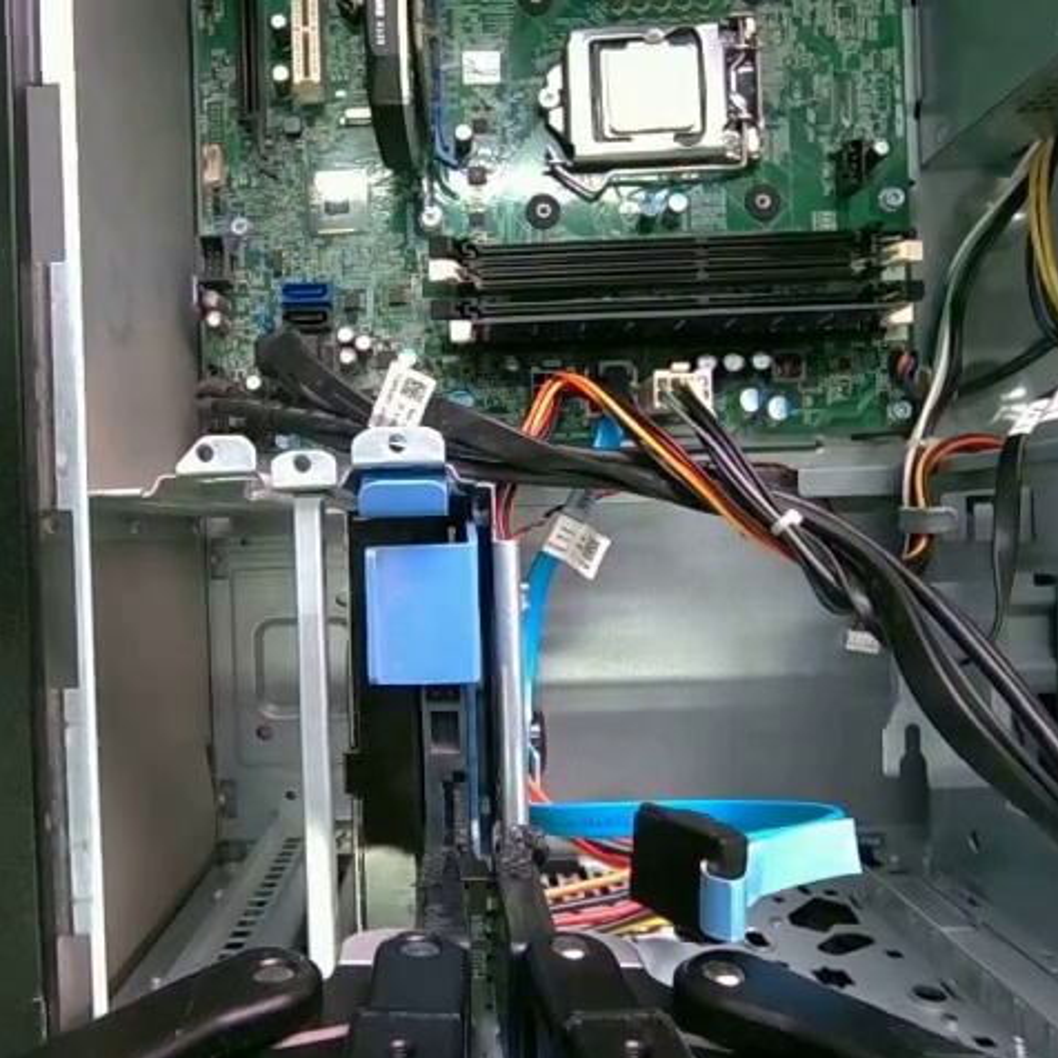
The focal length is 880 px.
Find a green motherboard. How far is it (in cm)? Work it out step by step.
Pixel: (298, 194)
Opposite edges: (201, 218), (907, 218)
Apparent size = 907 - 201 = 706 px
Actual size ≈ 24.2 cm
Depth = focal length · actual size / apparent size = 880 · 24.2 / 706 = 30.2 cm
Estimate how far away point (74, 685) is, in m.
0.156
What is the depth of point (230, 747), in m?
0.319
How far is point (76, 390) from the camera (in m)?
0.156
